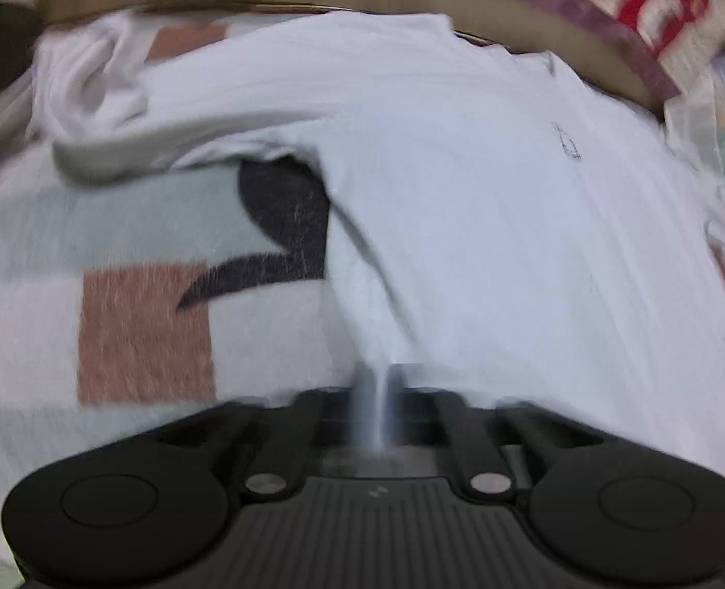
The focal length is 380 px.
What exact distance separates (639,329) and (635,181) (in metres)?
0.22

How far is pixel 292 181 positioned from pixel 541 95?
1.053 ft

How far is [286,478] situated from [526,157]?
29.7 cm

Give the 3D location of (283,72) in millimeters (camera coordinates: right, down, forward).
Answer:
(-62, -168, 252)

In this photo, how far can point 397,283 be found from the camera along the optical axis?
0.18 metres

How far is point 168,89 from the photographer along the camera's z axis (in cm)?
22.6

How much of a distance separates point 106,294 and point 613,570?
0.673ft

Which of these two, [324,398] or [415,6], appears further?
[415,6]

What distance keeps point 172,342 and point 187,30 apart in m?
0.30

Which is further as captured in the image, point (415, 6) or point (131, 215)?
point (415, 6)

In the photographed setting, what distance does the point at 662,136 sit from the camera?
480mm

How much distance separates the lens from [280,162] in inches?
8.63

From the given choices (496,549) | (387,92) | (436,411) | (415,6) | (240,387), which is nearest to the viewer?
(496,549)

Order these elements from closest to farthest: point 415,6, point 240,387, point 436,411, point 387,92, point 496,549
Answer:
1. point 496,549
2. point 436,411
3. point 240,387
4. point 387,92
5. point 415,6

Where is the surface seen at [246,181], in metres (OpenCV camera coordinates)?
(-0.067, -0.064, 0.207)

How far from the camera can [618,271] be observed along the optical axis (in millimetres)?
252

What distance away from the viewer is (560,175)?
0.28 m

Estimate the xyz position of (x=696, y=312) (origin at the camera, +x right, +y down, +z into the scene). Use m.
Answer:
(0.333, 0.022, 0.274)

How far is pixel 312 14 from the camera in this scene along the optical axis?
12.82 inches

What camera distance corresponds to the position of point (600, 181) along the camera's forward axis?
30.6cm

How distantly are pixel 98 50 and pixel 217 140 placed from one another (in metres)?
0.11

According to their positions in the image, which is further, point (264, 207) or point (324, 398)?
point (264, 207)

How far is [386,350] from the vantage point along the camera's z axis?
0.16 metres
